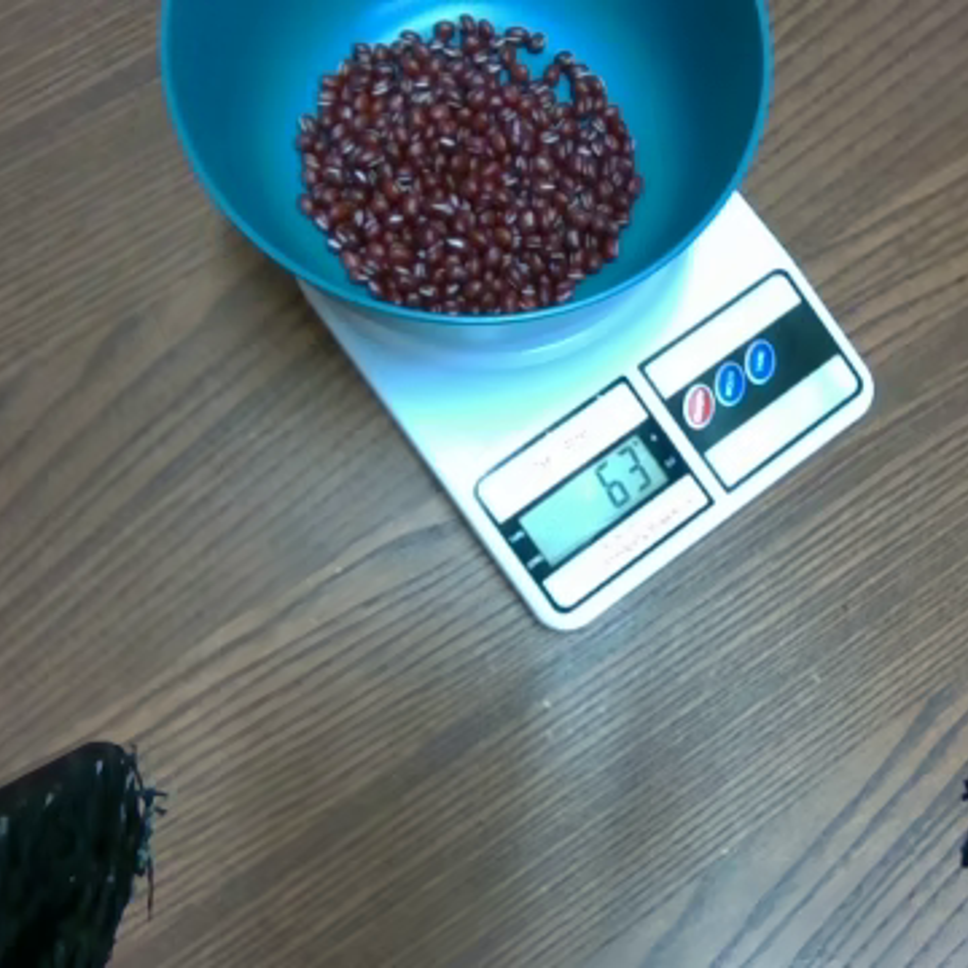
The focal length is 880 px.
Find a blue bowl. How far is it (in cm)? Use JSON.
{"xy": [681, 57], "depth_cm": 28.3}
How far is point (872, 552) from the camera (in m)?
0.328
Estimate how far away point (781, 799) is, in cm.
30.9
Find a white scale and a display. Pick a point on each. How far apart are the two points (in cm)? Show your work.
White scale: pixel (603, 420), depth ~ 30.6 cm
Display: pixel (592, 501), depth ~ 30.4 cm
Difference in the image plane ~ 2.8 cm
Depth difference = 30.6 - 30.4 = 0.2 cm
Distance = sqrt(difference in the image plane**2 + depth difference**2) = sqrt(2.8**2 + 0.2**2) = 2.8 cm
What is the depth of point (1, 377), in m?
0.313
